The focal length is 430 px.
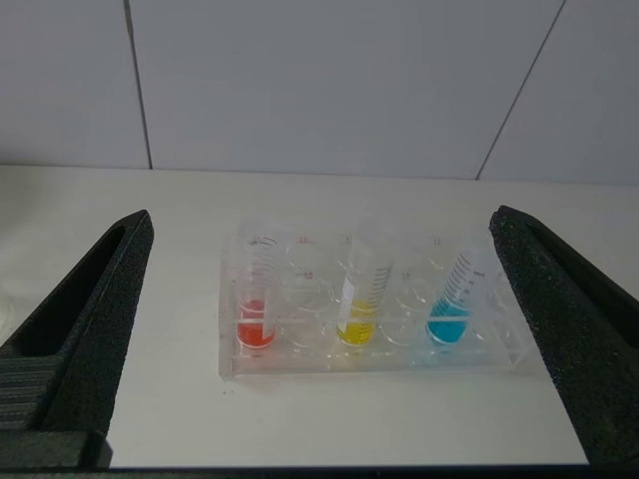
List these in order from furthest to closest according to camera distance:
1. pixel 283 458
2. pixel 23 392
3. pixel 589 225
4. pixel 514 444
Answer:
pixel 589 225 > pixel 514 444 > pixel 283 458 > pixel 23 392

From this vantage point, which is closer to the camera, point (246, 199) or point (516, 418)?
point (516, 418)

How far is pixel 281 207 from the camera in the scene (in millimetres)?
477

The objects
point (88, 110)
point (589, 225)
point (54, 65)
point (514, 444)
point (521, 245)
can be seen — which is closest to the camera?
point (521, 245)

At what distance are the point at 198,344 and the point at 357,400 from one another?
0.440 feet

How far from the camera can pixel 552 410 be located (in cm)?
35.3

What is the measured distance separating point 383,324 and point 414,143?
9.20 inches

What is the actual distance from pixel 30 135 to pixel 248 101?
0.779ft

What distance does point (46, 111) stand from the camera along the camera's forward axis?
42.0 centimetres

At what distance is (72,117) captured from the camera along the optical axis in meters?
0.43

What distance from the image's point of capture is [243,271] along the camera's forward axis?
40.4 cm

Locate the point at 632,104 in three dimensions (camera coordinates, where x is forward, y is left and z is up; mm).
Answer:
(509, -356, 155)

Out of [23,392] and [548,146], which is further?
[548,146]

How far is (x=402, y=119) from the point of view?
19.08 inches

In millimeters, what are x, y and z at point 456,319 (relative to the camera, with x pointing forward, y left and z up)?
(335, -104, -61)

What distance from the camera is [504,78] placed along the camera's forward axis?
0.46m

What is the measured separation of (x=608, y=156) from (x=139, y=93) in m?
0.57

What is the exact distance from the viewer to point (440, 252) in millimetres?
462

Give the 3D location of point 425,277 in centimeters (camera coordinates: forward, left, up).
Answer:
(43.3, -10.3, -3.7)

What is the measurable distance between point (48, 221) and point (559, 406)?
491 millimetres

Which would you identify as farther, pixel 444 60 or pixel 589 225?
pixel 589 225

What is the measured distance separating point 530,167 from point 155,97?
458 millimetres

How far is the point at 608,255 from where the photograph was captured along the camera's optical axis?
0.50m
